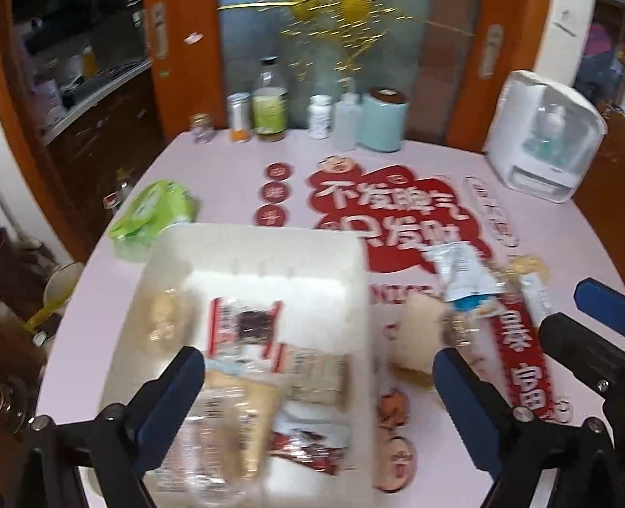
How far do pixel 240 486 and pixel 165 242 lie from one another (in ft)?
0.92

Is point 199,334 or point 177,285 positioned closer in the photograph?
point 199,334

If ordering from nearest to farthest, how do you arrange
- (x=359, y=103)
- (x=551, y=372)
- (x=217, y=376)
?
(x=217, y=376) → (x=551, y=372) → (x=359, y=103)

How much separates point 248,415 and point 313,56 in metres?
0.71

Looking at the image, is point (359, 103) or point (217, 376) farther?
point (359, 103)

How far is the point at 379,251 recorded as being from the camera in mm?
442

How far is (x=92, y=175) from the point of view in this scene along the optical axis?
1119 millimetres

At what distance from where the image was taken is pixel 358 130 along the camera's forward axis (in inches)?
24.32

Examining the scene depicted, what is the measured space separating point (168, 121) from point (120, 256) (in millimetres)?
488

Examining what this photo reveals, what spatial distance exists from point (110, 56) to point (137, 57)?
19.9cm

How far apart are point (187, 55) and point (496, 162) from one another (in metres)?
0.80

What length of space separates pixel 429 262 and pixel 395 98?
37.5 centimetres

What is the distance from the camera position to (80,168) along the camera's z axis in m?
1.03

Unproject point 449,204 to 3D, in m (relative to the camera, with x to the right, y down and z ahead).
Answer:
(0.269, -0.101, 0.536)

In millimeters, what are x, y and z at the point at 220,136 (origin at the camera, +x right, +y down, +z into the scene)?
(-225, -292, 669)

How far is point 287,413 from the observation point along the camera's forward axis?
269mm

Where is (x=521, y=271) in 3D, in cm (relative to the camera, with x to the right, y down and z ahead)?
(34.3, 2.4, 39.9)

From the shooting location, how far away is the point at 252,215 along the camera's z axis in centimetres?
48.2

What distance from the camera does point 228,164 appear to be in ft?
1.91

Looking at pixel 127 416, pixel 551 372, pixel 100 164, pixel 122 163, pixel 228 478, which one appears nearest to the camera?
pixel 127 416

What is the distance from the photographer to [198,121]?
60.5cm

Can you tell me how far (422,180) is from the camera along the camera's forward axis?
1.914 feet

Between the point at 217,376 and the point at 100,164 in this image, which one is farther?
the point at 100,164
